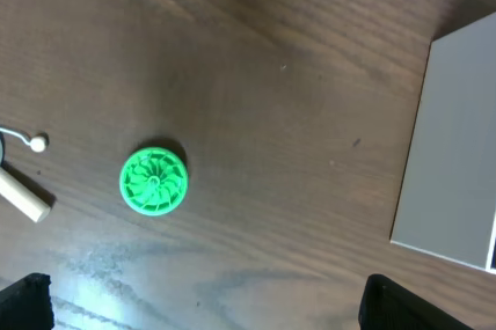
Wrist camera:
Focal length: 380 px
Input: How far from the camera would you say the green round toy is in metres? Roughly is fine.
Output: 0.29
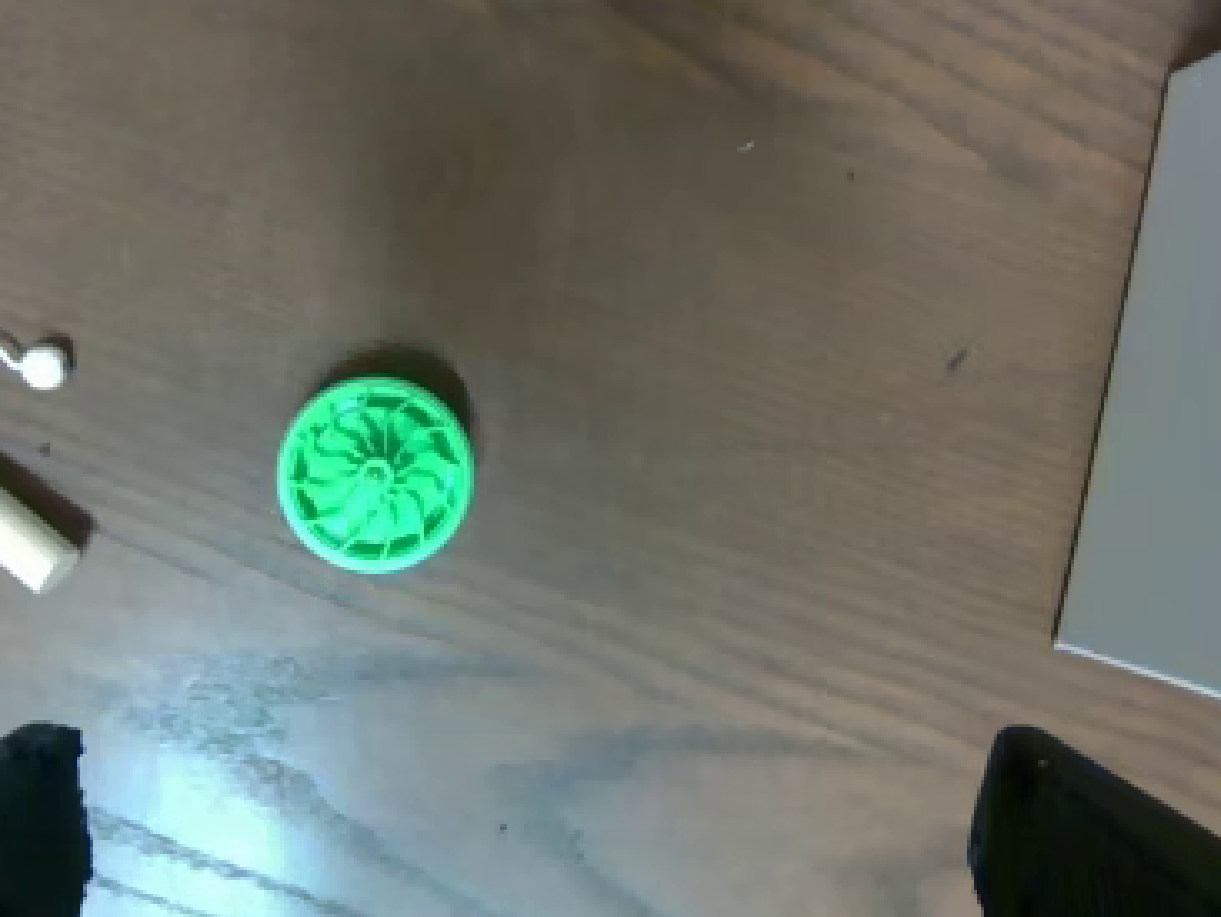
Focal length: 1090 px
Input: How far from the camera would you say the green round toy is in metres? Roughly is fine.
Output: 0.29
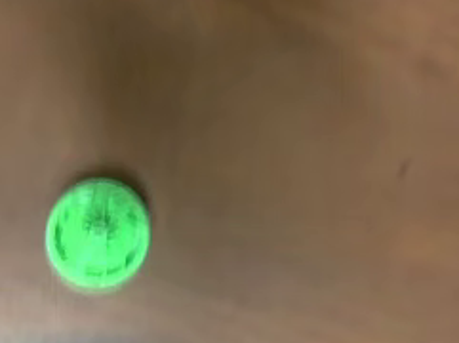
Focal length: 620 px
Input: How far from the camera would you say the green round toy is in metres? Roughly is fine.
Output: 0.31
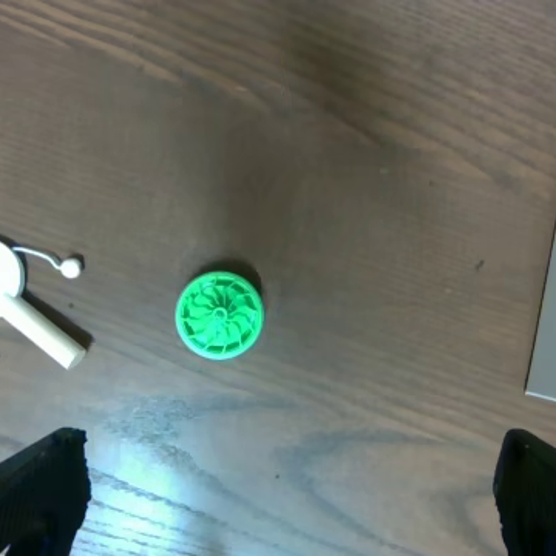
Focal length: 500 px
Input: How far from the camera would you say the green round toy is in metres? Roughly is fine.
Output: 0.30
